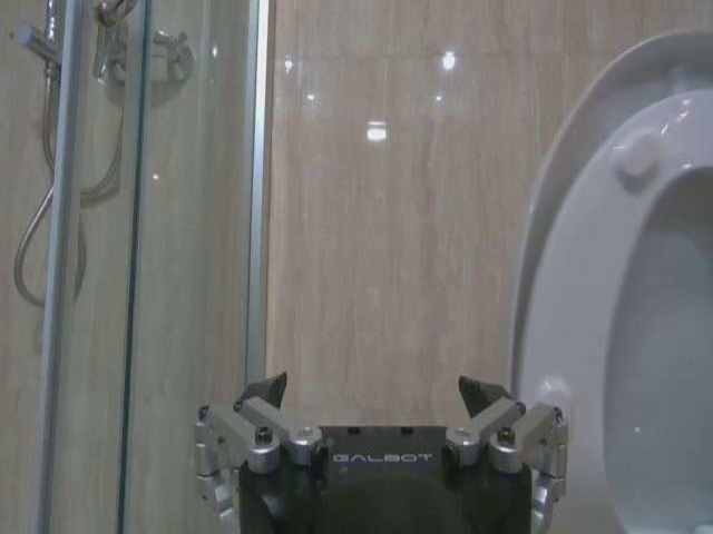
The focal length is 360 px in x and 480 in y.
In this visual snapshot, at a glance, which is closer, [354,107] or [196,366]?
[196,366]

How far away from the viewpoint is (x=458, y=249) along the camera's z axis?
741 mm

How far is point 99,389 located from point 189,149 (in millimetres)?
281

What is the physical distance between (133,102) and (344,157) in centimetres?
44.0

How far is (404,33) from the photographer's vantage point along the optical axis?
0.812 meters

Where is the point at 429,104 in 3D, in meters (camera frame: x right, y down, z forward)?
(0.156, -0.287, 0.788)

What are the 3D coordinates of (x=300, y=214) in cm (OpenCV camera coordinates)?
(-12.6, -10.2, 77.5)

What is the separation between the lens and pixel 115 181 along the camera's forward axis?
389mm

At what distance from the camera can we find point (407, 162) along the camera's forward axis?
775 mm

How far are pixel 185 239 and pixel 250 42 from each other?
42.0cm

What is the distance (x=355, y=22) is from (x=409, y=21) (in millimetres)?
123

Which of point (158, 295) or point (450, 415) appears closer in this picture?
point (158, 295)

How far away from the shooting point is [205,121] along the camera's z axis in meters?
0.579

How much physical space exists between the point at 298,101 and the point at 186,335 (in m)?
0.469

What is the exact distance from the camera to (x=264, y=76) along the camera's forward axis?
0.766 metres

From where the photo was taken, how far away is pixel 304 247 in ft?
2.507

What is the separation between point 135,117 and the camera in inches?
16.28

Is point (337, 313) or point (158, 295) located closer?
point (158, 295)

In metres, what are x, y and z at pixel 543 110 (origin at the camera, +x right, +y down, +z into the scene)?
(0.396, -0.270, 0.763)

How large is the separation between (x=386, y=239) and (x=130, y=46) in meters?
0.490

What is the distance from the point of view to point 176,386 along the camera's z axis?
0.510 m
